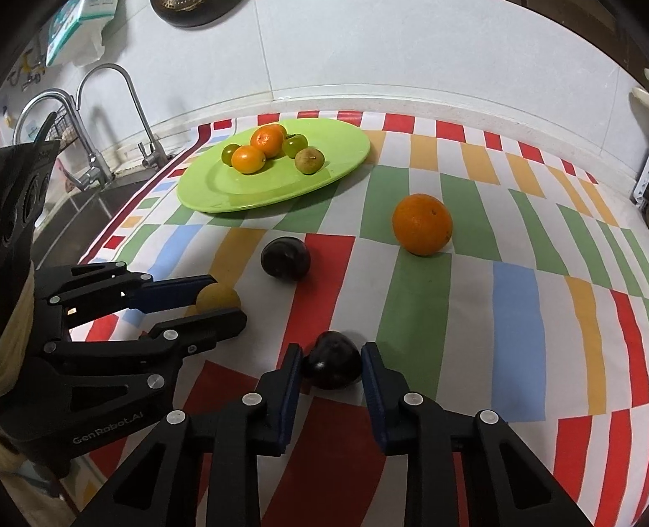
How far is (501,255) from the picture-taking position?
15.6 centimetres

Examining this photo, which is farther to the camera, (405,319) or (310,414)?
(405,319)

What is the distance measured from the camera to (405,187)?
21.9 centimetres

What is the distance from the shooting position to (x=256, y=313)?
15.0 centimetres

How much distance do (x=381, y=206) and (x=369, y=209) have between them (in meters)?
0.010

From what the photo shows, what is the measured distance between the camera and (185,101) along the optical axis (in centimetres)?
38.2

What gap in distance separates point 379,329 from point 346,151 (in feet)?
0.629

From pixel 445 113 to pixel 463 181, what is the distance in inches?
6.30

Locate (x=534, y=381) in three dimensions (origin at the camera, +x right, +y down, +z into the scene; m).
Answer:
(0.117, 0.064, 0.096)

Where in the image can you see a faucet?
(80, 128)

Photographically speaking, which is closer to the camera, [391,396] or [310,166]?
[391,396]

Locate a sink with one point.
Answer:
(76, 215)

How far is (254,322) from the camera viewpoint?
147mm

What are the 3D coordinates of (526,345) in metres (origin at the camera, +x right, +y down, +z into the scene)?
(0.119, 0.046, 0.111)

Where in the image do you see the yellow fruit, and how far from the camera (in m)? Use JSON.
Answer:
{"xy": [219, 297], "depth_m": 0.136}

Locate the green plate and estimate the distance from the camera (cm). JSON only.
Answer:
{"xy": [253, 195], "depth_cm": 22.1}

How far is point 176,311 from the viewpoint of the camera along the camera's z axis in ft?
0.517

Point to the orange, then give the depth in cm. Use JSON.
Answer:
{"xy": [422, 225], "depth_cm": 14.6}

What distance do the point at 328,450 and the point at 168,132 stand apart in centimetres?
60.7

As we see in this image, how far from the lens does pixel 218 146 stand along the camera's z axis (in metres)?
0.311

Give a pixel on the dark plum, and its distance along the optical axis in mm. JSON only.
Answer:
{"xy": [284, 258], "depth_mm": 148}

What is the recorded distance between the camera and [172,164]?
366 mm

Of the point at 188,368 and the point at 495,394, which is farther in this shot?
the point at 188,368
